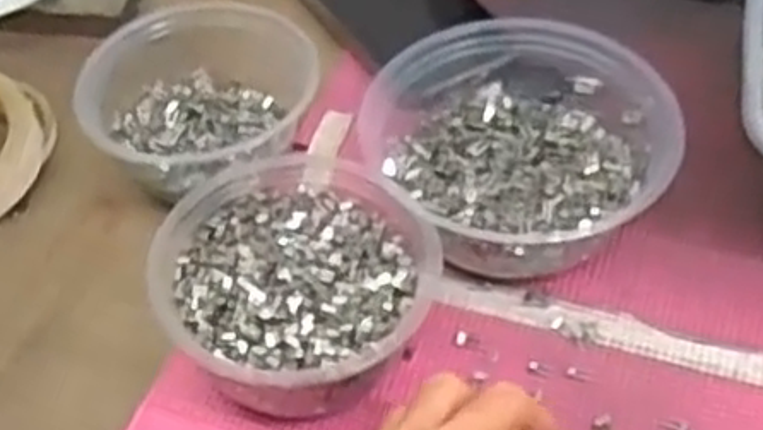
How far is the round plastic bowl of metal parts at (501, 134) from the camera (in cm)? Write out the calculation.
Edge pixels: (358, 144), (684, 144)
Actual span ≈ 15.3 cm
Span in pixels = 684 − 358 = 326 px
Focal length ≈ 1090 px
Distance = focal length × actual span / span in pixels = 1090 × 15.3 / 326 = 51.2 cm
